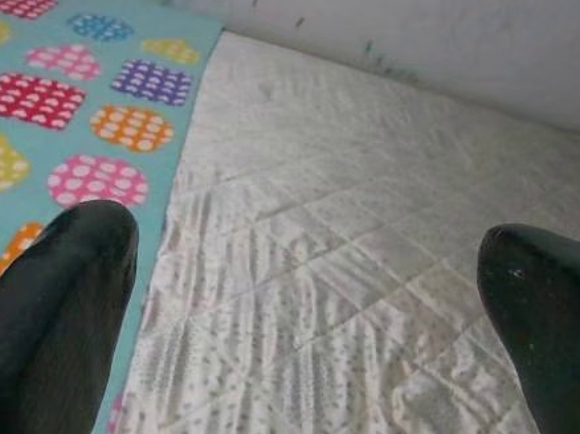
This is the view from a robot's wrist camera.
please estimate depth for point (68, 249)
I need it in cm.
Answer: Approximately 7.9 centimetres.
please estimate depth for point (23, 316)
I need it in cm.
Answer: Approximately 6.4 centimetres.
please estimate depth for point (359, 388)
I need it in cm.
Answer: Approximately 56.8 centimetres.
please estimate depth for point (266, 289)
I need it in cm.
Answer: Approximately 64.0 centimetres.
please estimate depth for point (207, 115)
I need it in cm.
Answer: Approximately 92.2 centimetres.
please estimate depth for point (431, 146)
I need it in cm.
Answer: Approximately 110.3 centimetres.
